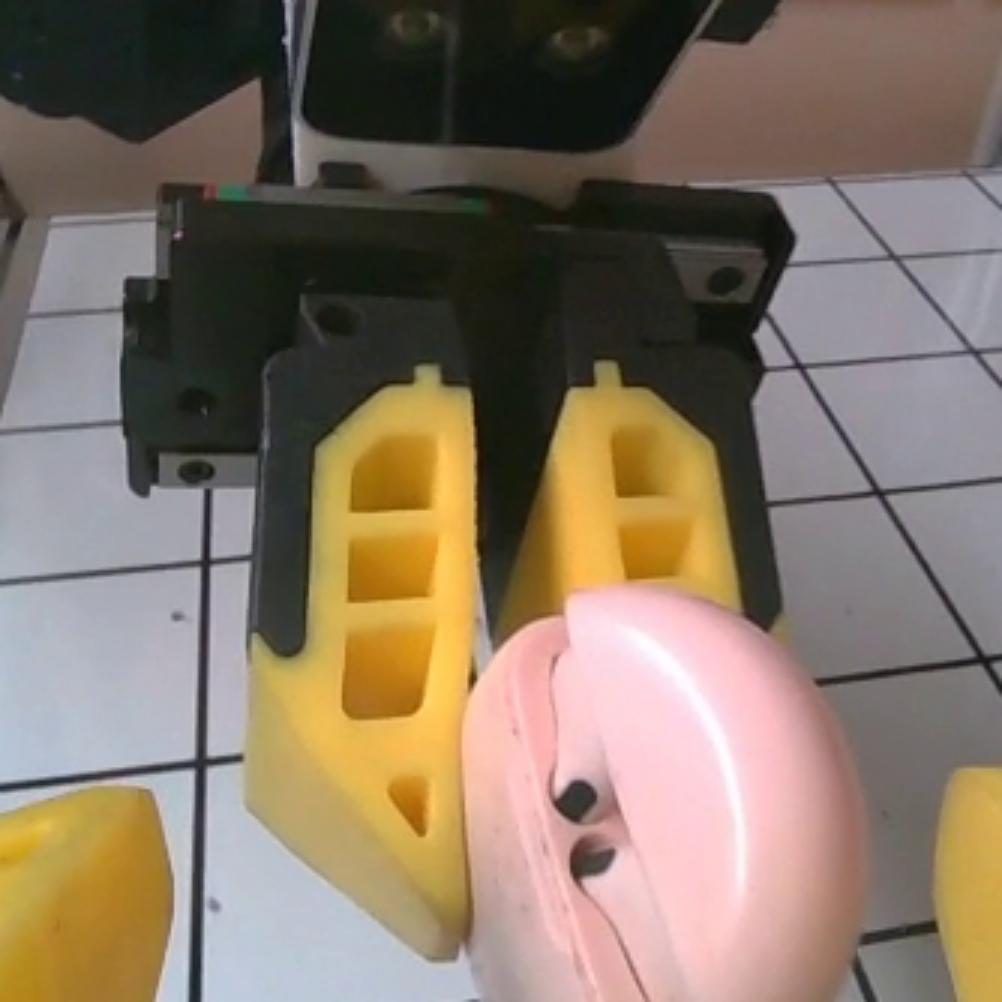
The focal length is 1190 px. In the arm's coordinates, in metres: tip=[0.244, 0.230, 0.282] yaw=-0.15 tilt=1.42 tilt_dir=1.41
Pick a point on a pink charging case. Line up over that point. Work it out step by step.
Pink charging case: at (658, 769)
Where the gripper would land: (525, 996)
Error right in the image ≈ 0.011 m
Error up in the image ≈ 0.013 m
Image right, in the arm's axes = (cos(yaw), sin(yaw)) = (cos(-0.15), sin(-0.15)) = (0.989, -0.149)
Image up, in the arm's axes = (-sin(yaw), cos(yaw)) = (0.149, 0.989)
Move = error right · image right + error up · image up = 0.011 · (0.989, -0.149) + 0.013 · (0.149, 0.989) = (0.013, 0.011) m
New position = tip + move = (0.244, 0.230) + (0.013, 0.011) = (0.257, 0.241) m
Length of the move = √(0.013² + 0.011²) = 0.017 m
Already lined up (within 0.02 m)? 0.017 < 0.02, so yes
